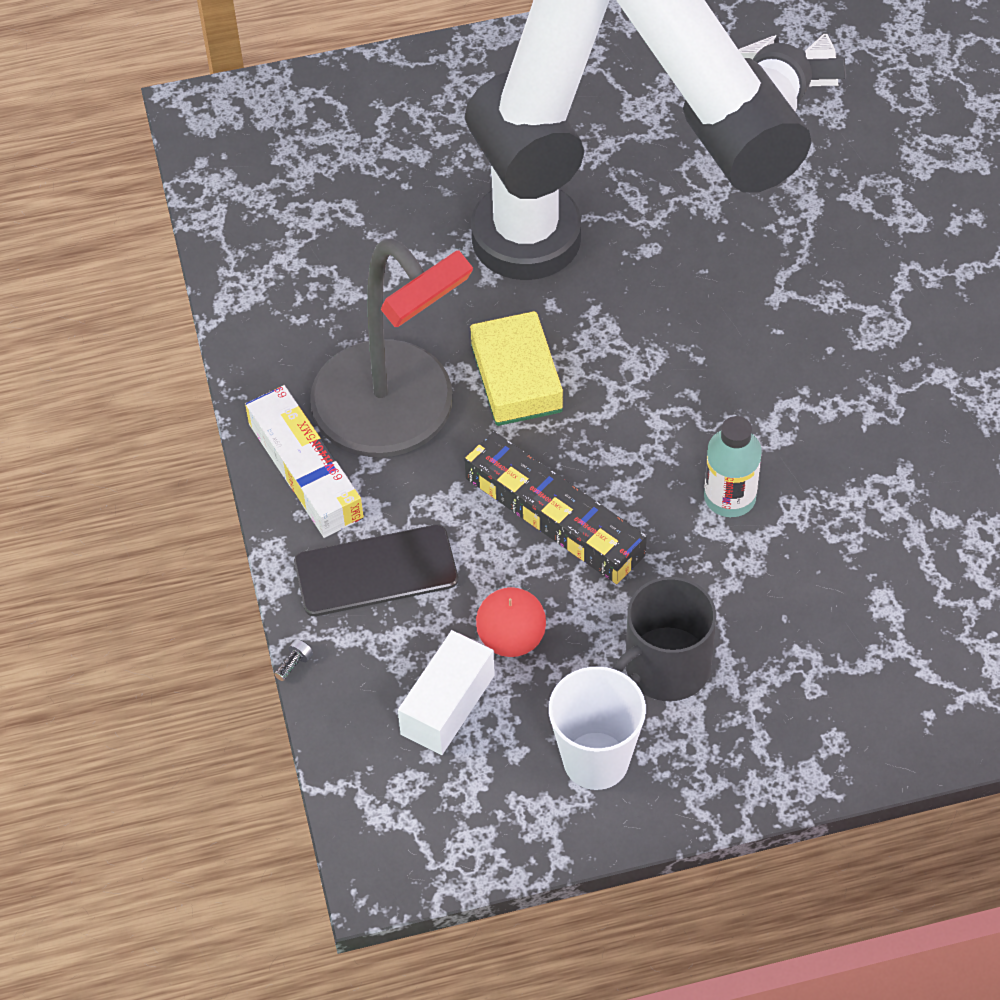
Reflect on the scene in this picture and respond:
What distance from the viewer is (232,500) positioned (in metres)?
3.419

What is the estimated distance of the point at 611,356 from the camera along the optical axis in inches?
98.58

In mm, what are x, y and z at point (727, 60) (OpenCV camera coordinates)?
(223, -432, 2299)

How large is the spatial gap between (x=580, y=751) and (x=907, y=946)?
41.7cm

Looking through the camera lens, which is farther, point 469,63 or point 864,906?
point 864,906

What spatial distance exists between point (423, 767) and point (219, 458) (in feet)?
4.325

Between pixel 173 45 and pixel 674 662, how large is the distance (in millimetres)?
2102

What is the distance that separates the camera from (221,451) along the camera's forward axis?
3470 mm

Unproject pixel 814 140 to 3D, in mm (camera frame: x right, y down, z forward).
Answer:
(359, -411, 2673)

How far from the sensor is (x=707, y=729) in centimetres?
224.5

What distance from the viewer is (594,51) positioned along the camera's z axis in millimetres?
2762

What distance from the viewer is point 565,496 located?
2.357 meters

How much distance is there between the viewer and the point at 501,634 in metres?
2.251

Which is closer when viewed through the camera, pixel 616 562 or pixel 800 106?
pixel 616 562

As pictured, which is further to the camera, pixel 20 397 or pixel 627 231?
pixel 20 397

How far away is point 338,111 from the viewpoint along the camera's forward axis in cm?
271.7

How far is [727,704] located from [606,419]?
36.0cm
